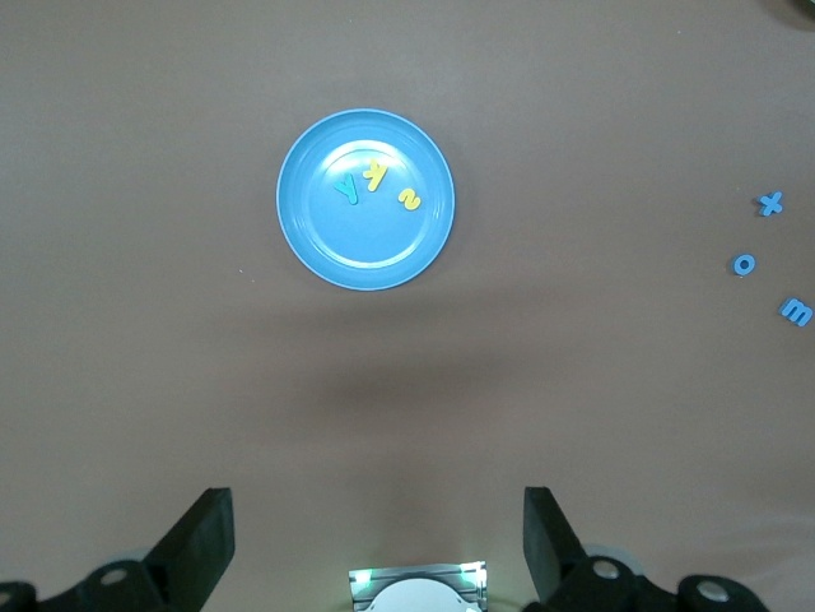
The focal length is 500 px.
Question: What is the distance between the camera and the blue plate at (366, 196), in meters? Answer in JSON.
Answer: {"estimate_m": 0.562}

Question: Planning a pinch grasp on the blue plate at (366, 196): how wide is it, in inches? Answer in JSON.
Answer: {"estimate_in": 7.8}

